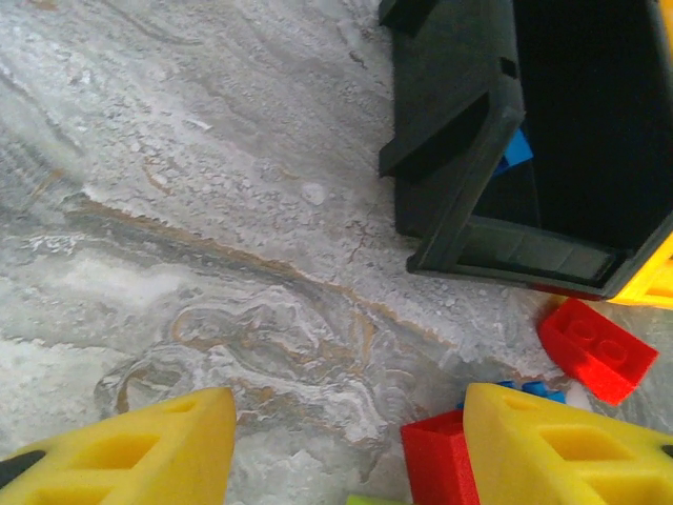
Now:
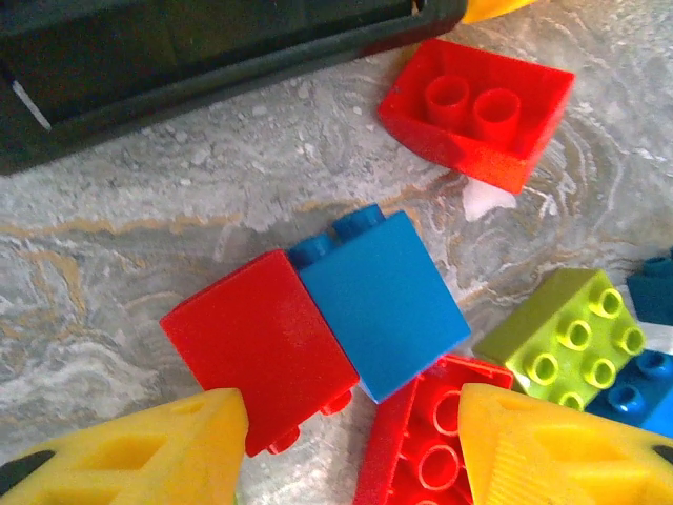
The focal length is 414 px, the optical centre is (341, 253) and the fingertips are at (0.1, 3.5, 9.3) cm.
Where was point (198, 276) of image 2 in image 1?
[427, 372]
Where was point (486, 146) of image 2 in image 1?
[606, 367]
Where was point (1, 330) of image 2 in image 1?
[322, 351]
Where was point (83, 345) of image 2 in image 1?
[357, 383]
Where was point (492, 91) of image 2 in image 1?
[611, 341]
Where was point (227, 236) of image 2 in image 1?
[449, 355]
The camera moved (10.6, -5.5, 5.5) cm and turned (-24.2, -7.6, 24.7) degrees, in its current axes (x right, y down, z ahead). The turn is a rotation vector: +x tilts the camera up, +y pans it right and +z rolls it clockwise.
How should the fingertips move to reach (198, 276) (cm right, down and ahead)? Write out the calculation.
Match in image 1: (427, 372)
Lens distortion: small
Without the rotation = (427, 372) rotated by (24.2, 7.6, -24.7) degrees = (490, 139)
Shift in x = 490 − 198 = 292 px
Pixels from centre = 490 − 341 = 149 px
Depth = (focal length × move right − pixels from centre × move ahead) / shift = (414 × 10.6 − 149 × 5.5) / 292 = (4388.4 − 819.5) / 292 = 3568.9 / 292 = 12.2 cm
Right of the camera = (x − centre x) × depth / focal length = (198 − 341) × 12.2 / 414 = -4.2 cm
Down from the camera = (y − centre y) × depth / focal length = (276 − 253) × 12.2 / 414 = 0.7 cm
Offset = (right, down, depth) − fingertips = (-4.2, 0.7, 12.2) − (0.1, 3.5, 9.3) = (-4.3, -2.8, 2.9) cm
Would the fingertips close on that exact spot? no
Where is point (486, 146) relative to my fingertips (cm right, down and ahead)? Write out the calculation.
Match in image 1: (606, 367)
Lens distortion: small
Without the rotation = (606, 367) rotated by (24.2, 7.6, -24.7) degrees = (689, 45)
Shift in x = 689 − 486 = 203 px
Pixels from centre = 689 − 341 = 348 px
Depth = (focal length × move right − pixels from centre × move ahead) / shift = (414 × 10.6 − 348 × 5.5) / 203 = (4388.4 − 1914) / 203 = 2474.4 / 203 = 12.2 cm
Right of the camera = (x − centre x) × depth / focal length = (486 − 341) × 12.2 / 414 = 4.3 cm
Down from the camera = (y − centre y) × depth / focal length = (146 − 253) × 12.2 / 414 = -3.2 cm
Offset = (right, down, depth) − fingertips = (4.3, -3.2, 12.2) − (0.1, 3.5, 9.3) = (4.2, -6.7, 2.9) cm
Would the fingertips close on that exact spot? no
